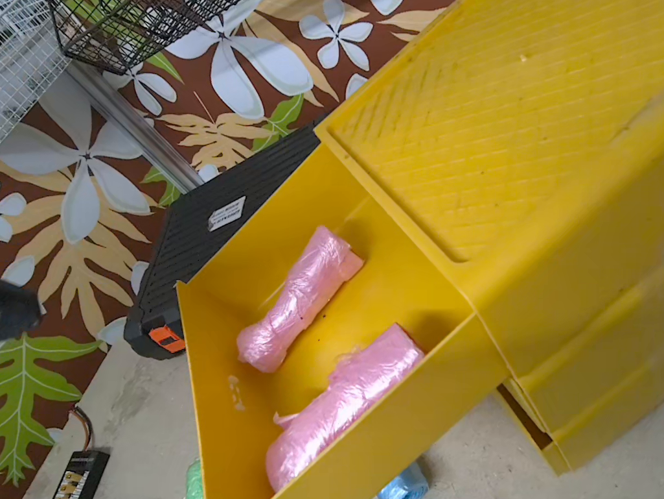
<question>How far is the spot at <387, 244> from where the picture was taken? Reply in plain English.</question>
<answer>Looks like 30.2 cm.</answer>
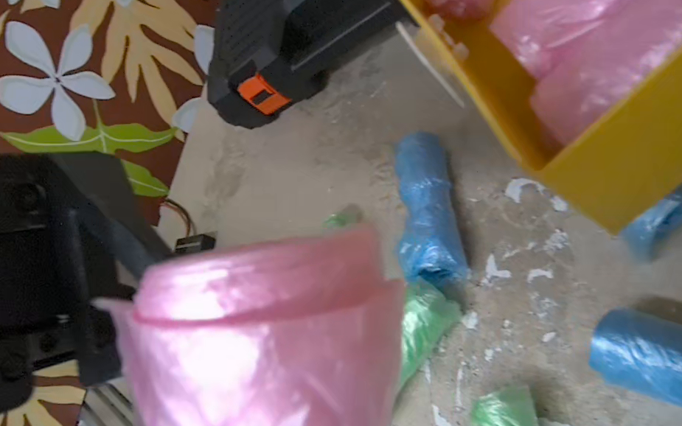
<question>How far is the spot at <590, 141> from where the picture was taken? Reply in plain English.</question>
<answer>Looks like 13.4 cm.</answer>
